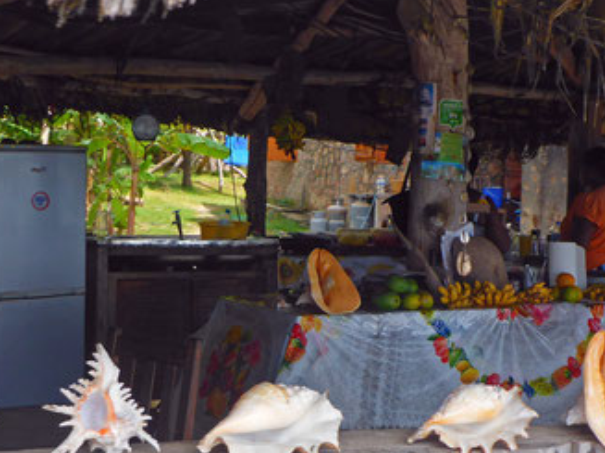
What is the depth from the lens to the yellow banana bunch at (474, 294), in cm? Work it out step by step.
Edge pixels: (438, 295), (517, 295)
True size parallel to the image plane ≈ 39.4 cm
Apparent size = 517 - 438 = 79 px
Focal length ≈ 1070 px
Distance from the camera = focal length · true size / apparent size = 1070 · 39.4 / 79 = 533.6 cm
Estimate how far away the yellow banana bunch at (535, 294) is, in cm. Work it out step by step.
Edge pixels: (518, 297), (556, 294)
True size parallel to the image plane ≈ 19.8 cm
Apparent size = √((556 - 518)² + (297 - 294)²) = 38 px
Distance from the camera = focal length · true size / apparent size = 1070 · 19.8 / 38 = 557.5 cm
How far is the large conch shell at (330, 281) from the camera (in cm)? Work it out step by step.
Edge pixels: (312, 250), (353, 313)
True size parallel to the image plane ≈ 35.8 cm
Apparent size = √((353 - 312)² + (313 - 250)²) = 75 px
Distance from the camera = focal length · true size / apparent size = 1070 · 35.8 / 75 = 510.7 cm
